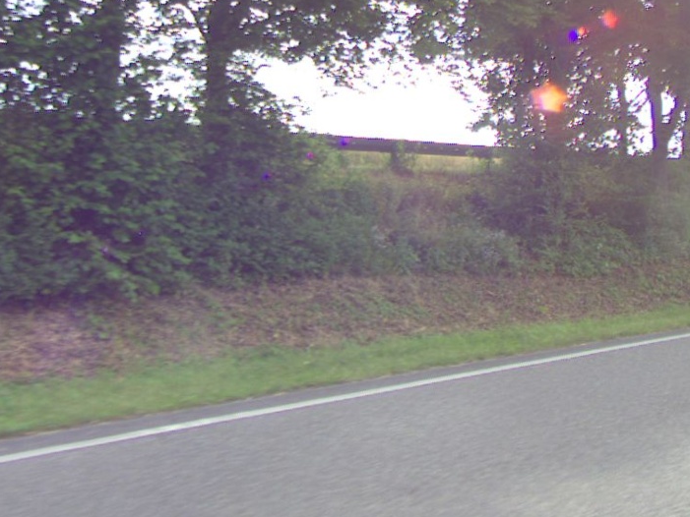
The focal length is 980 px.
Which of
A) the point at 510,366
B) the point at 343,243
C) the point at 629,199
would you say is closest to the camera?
the point at 510,366

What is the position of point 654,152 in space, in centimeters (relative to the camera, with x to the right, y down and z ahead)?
(742, -254, 2558)

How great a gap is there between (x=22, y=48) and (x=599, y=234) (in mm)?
16173

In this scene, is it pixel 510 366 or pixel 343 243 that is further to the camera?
pixel 343 243

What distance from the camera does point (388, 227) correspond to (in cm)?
1684

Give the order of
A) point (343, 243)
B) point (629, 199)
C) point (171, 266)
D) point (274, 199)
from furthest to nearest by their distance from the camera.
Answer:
point (629, 199)
point (343, 243)
point (274, 199)
point (171, 266)

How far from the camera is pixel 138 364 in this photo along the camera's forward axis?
32.6 ft

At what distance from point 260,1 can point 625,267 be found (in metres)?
12.3

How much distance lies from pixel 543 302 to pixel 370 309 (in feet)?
15.7

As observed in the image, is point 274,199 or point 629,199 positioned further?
point 629,199

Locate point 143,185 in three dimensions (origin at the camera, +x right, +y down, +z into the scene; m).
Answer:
(-2.58, -0.90, 12.22)

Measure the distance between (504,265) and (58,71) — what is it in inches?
404

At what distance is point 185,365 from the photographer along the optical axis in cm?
1029

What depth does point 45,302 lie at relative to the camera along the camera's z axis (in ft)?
36.2

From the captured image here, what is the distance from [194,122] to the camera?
15602 millimetres

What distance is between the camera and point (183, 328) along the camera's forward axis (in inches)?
467

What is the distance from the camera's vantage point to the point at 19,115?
37.5 ft

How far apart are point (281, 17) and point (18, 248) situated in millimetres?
4900

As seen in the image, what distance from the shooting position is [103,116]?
12.0 metres

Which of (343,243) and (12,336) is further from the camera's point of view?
(343,243)

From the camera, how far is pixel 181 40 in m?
14.8

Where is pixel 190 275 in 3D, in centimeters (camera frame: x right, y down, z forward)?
(-203, 22, 1271)

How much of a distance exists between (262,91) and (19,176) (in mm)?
4532
